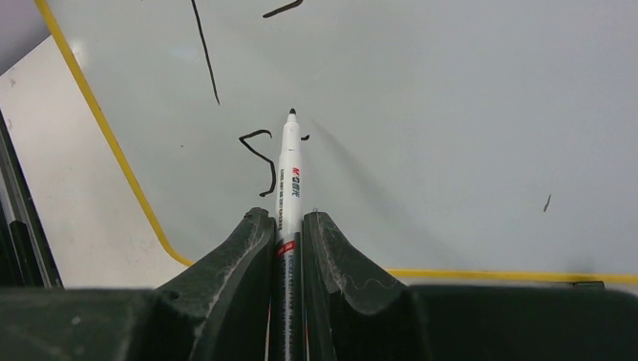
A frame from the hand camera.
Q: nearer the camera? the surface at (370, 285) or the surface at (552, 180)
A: The surface at (370, 285)
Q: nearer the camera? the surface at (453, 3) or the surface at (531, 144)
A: The surface at (453, 3)
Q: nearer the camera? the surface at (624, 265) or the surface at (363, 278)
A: The surface at (363, 278)
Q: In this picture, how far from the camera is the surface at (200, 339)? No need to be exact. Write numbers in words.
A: Four centimetres
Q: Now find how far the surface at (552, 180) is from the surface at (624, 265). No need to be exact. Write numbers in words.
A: Seven centimetres
